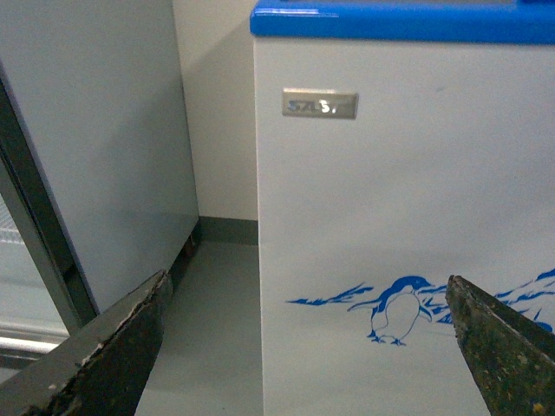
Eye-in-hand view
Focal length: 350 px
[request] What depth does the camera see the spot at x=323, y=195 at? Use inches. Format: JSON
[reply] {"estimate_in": 13.9}
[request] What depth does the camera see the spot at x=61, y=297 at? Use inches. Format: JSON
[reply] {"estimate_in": 22.8}
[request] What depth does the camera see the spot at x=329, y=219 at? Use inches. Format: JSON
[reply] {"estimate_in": 14.5}
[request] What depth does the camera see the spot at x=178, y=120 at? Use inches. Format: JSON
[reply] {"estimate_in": 38.2}
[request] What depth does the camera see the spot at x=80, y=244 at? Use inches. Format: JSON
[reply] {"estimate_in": 23.3}
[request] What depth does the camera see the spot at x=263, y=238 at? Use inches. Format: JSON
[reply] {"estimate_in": 15.6}
